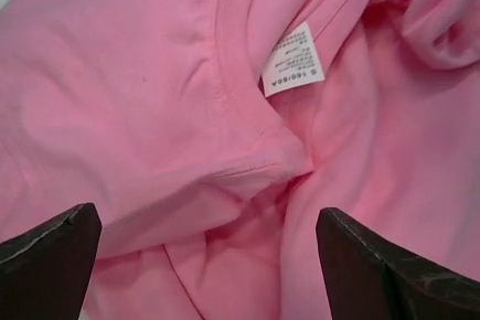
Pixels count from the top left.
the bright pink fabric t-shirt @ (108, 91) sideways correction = left 49 mm
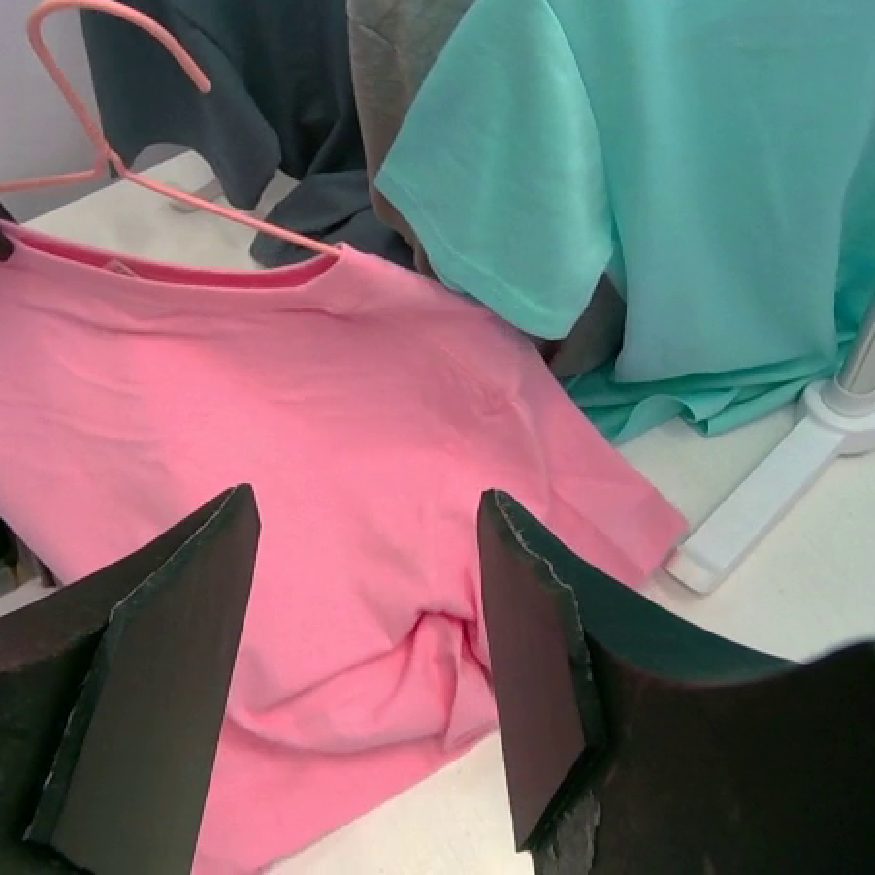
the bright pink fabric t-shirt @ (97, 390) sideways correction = left 167 mm
